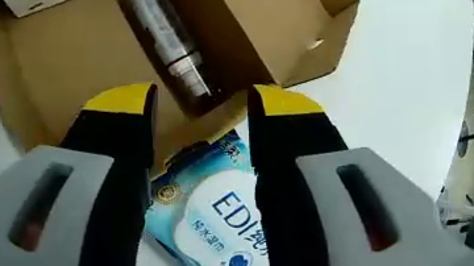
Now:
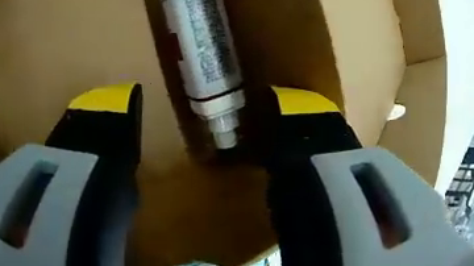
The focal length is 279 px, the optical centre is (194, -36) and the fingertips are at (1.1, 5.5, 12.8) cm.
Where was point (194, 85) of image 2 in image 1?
[165, 55]
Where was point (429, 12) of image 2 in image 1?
out of view
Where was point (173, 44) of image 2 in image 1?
[147, 34]
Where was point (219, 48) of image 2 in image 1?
[174, 27]
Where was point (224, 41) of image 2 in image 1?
[176, 23]
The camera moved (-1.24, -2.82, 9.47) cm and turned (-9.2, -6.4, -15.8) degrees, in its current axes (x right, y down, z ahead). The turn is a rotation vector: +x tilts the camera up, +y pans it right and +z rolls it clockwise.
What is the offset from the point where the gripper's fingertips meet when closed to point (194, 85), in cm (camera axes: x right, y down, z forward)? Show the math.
In image 1: (165, 55)
Lens distortion: small
Without the rotation = (165, 55) rotated by (9.2, 6.4, 15.8) degrees = (180, 1)
Parallax in y = 1 - 85 = -84 px
Pixels from centre = 1 - (-36) = 37 px
Depth = (focal length · move down - pixels from centre · move ahead) / parallax = (279 · (-2.82) - 37 · 9.47) / (-84) = (-786.78 - 350.39) / (-84) = -1137.17 / (-84) = 13.5 cm
Right of the camera ≈ 0.0 cm
Down from the camera ≈ 6.4 cm
From the fingertips = (right, down, depth) - fingertips = (0.0, 6.4, 13.5) - (1.1, 5.5, 12.8) = (-1.1, 0.9, 0.7) cm
Would the fingertips close on that exact spot? maybe
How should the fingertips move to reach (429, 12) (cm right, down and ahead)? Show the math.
In image 1: out of view, so can't triangulate
Estimated depth ≈ 16.2 cm
Right of the camera ≈ 18.9 cm
Down from the camera ≈ 3.9 cm
From the fingertips = (right, down, depth) - fingertips = (18.9, 3.9, 16.2) - (1.1, 5.5, 12.8) = (17.8, -1.6, 3.4) cm
Would the fingertips close on that exact spot? no
